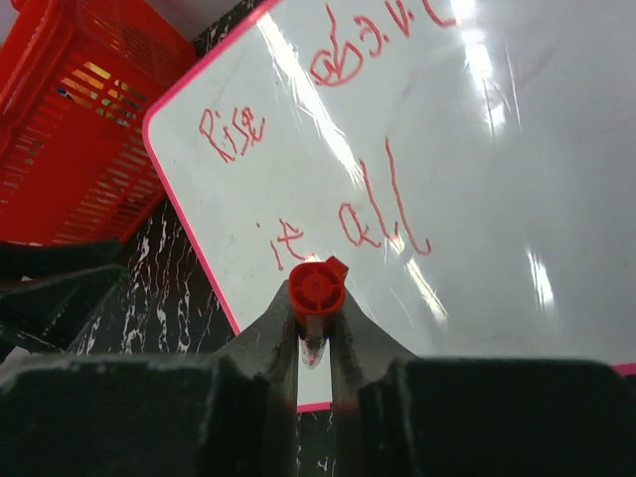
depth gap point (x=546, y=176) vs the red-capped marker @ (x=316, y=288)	9.6 centimetres
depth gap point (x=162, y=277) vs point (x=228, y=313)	24.0 centimetres
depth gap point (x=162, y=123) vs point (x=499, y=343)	6.4 centimetres
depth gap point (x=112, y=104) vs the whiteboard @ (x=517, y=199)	26.3 centimetres
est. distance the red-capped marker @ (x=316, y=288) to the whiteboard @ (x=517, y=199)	15.4 centimetres
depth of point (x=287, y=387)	7.3 centimetres
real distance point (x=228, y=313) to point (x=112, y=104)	31.7 centimetres
